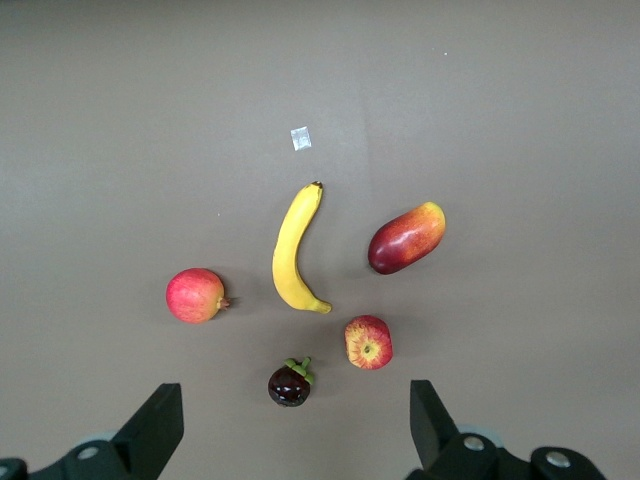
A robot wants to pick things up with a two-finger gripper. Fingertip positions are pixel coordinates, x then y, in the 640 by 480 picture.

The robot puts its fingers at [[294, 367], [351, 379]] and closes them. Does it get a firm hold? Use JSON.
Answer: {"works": false, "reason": "finger_hits_object"}

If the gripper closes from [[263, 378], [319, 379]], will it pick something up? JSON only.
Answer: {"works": true}

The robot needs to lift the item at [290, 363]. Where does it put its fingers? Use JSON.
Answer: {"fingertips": [[264, 372], [317, 386]]}

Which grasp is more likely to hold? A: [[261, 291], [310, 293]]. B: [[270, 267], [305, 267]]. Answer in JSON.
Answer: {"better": "B", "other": "finger_hits_object"}

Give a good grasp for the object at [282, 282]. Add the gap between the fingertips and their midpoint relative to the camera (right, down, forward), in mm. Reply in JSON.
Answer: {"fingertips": [[268, 252], [307, 249]], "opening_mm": 57, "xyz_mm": [-50, 10, 561]}

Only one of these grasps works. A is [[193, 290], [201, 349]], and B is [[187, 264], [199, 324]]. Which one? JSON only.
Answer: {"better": "B", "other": "finger_hits_object"}

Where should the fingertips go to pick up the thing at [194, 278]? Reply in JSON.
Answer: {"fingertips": [[177, 269], [216, 319]]}

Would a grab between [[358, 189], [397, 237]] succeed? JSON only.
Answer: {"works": false, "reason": "finger_hits_object"}

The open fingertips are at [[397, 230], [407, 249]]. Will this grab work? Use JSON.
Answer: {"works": false, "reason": "too_narrow"}

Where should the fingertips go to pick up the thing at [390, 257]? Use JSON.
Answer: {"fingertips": [[389, 212], [421, 263]]}

